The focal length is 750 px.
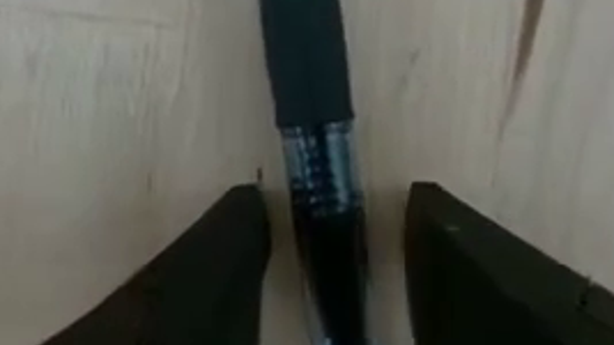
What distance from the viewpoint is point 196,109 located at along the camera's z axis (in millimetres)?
85

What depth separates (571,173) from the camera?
0.309 ft

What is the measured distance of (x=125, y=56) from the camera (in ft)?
0.28

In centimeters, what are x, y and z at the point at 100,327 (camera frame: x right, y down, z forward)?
(-1.8, 1.3, 6.4)

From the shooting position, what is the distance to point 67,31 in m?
0.08

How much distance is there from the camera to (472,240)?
0.261 feet

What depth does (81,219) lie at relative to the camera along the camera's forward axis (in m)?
0.09

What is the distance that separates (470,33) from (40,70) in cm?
5.1

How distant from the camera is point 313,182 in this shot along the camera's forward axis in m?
0.09

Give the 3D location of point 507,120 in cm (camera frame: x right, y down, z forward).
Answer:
(2.4, -0.6, 9.2)

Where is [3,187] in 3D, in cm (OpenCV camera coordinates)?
(-3.6, 0.2, 8.7)

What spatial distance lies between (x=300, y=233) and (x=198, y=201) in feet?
0.04

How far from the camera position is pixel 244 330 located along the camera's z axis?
0.268ft

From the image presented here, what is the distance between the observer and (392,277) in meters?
0.10

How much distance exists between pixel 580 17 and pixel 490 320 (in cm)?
4.1

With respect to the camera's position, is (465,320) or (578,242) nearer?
(465,320)

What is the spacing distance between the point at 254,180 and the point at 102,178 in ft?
0.06

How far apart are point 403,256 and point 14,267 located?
0.05 metres
